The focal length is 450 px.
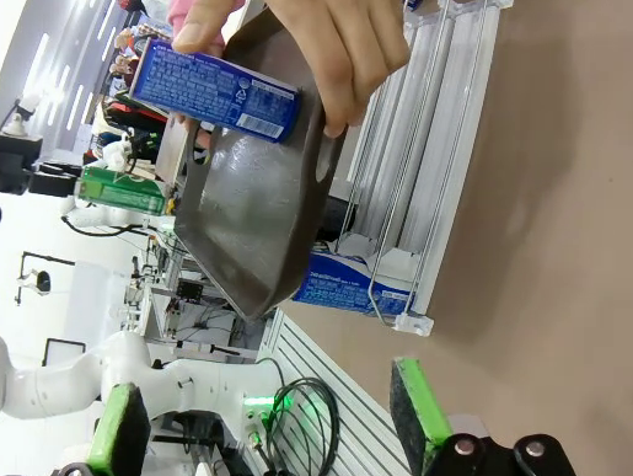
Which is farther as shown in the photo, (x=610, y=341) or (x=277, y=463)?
(x=277, y=463)

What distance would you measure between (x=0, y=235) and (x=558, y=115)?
15.167 ft

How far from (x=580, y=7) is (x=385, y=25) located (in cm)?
23.1

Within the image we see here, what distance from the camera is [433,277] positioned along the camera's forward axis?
435 mm

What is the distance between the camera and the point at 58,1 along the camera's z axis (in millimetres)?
4062

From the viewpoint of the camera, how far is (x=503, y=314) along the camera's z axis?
35.5 centimetres

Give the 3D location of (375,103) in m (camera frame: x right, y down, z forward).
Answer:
(0.082, -0.186, 0.600)

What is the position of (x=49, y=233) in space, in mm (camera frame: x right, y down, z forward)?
(-2596, -75, 3827)

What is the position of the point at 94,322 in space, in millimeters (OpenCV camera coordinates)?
(-1491, 558, 2704)

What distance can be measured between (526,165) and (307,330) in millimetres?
394

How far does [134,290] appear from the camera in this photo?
9.098ft

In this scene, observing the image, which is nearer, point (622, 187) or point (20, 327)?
point (622, 187)

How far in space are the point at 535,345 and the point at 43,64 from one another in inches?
227.30

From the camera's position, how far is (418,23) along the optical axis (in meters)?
0.544

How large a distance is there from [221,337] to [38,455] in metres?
1.849

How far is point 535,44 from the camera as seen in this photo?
37.3cm

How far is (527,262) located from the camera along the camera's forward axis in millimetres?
344

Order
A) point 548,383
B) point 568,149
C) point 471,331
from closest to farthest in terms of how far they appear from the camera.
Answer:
point 548,383 → point 568,149 → point 471,331

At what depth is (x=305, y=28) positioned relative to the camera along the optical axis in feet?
0.809

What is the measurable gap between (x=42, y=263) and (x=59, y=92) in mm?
3671

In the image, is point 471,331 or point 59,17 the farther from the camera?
point 59,17

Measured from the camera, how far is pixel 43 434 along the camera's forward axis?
2.984 meters

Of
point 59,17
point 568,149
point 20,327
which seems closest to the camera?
point 568,149
